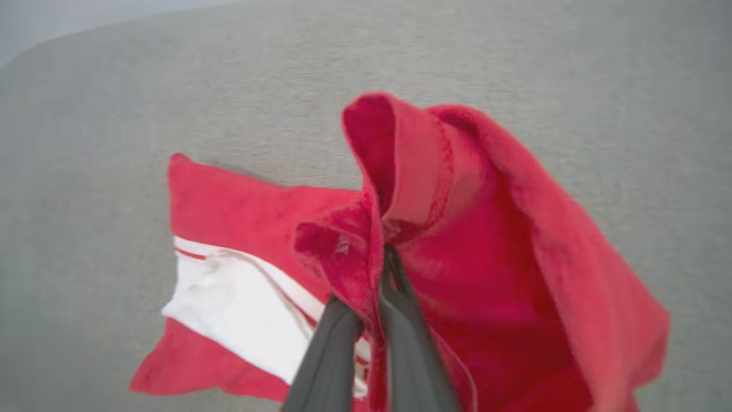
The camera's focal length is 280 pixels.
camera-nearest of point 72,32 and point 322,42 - point 322,42
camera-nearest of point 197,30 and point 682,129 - point 682,129
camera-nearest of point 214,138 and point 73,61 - point 214,138
